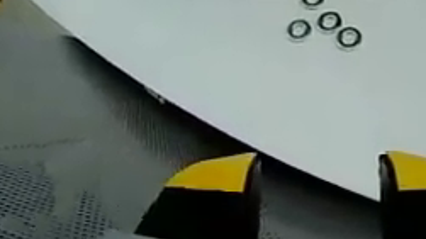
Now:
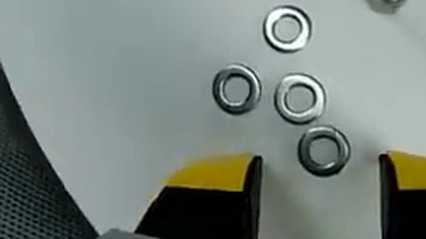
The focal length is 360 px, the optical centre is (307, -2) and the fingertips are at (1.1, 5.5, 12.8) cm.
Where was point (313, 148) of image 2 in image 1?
[342, 50]
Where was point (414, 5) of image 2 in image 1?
out of view
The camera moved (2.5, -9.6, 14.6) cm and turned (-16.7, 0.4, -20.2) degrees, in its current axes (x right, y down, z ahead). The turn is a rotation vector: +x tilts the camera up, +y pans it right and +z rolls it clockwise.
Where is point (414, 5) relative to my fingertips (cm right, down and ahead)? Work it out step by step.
In image 1: out of view, so can't triangulate
Estimated depth ≈ 14.5 cm
Right of the camera ≈ 4.5 cm
Down from the camera ≈ 0.3 cm
From the fingertips = (right, down, depth) − fingertips = (4.5, 0.3, 14.5) − (1.1, 5.5, 12.8) = (3.4, -5.2, 1.7) cm
Between the fingers? no
